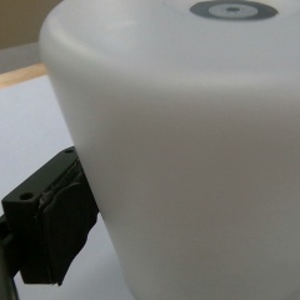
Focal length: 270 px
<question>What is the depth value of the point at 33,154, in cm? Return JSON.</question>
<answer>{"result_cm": 25.8}</answer>
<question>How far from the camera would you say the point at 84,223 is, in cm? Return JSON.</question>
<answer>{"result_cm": 8.7}</answer>
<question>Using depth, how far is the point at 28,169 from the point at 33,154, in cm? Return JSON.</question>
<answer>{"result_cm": 2.0}</answer>
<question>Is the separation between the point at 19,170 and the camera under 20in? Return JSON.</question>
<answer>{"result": true}</answer>
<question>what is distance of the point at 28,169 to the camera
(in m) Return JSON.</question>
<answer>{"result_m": 0.242}</answer>
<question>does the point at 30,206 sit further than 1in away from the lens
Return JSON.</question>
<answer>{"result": true}</answer>
